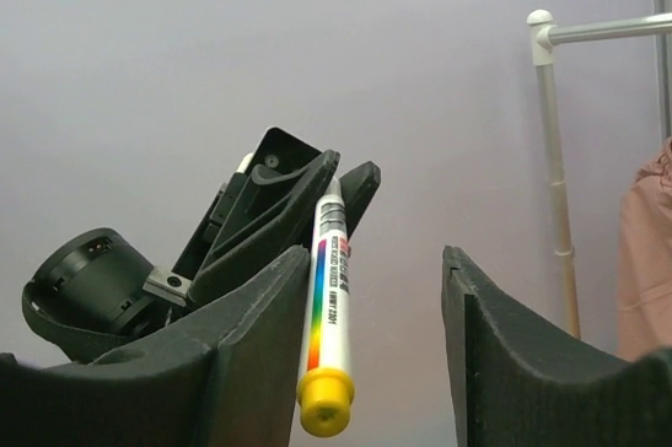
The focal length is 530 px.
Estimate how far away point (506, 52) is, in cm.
71.5
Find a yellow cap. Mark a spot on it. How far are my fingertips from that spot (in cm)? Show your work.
Where the fingertips would meet: pixel (375, 260), depth ≈ 14.9 cm
Yellow cap: pixel (327, 387), depth ≈ 9.3 cm
Forward = object depth - fingertip depth = 9.3 - 14.9 = -5.6 cm
Right of the fingertips ≈ -0.6 cm
Down from the fingertips ≈ 1.5 cm
Straight-line distance = √(forward² + right² + down²) = √((-5.6)² + (-0.6)² + 1.5²) = 5.8 cm
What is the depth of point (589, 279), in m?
0.824
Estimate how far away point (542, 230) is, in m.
0.784
